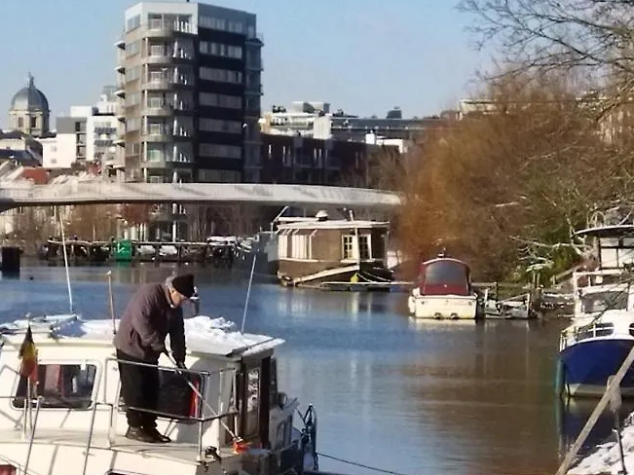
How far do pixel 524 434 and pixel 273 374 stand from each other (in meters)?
11.9

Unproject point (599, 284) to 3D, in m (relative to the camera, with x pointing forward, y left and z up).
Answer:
(42.83, -6.90, -1.16)

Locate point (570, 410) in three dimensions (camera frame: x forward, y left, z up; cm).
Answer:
(3471, -502, -343)

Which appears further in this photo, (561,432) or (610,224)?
(610,224)

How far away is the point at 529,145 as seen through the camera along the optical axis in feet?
215

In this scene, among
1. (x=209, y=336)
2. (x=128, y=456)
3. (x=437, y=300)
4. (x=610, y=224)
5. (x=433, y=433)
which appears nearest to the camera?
(x=128, y=456)

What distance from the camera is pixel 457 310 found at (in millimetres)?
66793

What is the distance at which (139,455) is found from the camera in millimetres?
15724

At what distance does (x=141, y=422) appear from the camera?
1659cm

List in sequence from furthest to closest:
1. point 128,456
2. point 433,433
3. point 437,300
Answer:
point 437,300 → point 433,433 → point 128,456

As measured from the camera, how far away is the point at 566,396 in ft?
119

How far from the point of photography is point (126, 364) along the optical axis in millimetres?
16600

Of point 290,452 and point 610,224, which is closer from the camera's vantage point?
point 290,452

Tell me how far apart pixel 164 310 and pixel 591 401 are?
20.6m

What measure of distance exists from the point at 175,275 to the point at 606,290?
73.1 ft

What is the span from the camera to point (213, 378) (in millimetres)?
17528

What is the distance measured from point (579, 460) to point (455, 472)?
72.0 inches

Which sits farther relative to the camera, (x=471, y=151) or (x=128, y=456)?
(x=471, y=151)

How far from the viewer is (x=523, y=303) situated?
68764 mm

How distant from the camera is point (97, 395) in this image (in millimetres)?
17020

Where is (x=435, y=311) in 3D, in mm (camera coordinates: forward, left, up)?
(67078, -4562, -2864)

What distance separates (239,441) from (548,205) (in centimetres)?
3325

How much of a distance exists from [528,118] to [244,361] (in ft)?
169
